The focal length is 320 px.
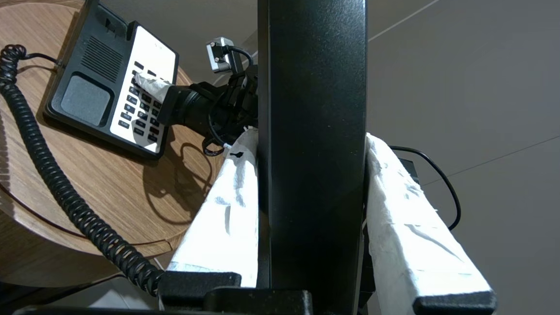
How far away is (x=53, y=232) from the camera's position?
1.083 feet

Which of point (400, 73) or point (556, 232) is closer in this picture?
point (556, 232)

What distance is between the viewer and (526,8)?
85.4 centimetres

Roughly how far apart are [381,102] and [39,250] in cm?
97.2

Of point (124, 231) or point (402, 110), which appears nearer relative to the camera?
point (124, 231)

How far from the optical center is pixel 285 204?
0.117 metres

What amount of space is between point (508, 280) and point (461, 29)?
0.724 meters

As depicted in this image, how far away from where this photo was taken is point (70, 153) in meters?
0.382

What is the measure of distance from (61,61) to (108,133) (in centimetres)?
10.3

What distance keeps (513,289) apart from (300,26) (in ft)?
3.373

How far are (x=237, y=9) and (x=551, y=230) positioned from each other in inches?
38.42

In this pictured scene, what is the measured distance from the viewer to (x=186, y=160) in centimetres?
54.8

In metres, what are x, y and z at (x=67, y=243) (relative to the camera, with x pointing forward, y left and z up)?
(0.336, 0.229, -0.093)

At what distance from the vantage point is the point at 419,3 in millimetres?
977

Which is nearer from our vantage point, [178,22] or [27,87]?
[27,87]

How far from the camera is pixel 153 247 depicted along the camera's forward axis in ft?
1.380

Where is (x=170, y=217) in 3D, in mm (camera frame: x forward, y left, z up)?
(466, 162, -88)

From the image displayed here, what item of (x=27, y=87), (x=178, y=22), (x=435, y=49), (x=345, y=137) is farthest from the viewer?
(x=435, y=49)

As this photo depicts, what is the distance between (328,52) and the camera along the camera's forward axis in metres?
0.112

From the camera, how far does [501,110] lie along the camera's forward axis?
0.874m

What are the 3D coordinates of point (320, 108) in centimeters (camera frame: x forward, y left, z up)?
(11.5, -1.5, 1.8)

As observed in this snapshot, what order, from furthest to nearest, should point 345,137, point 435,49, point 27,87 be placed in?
point 435,49, point 27,87, point 345,137

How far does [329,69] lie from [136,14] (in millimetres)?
709
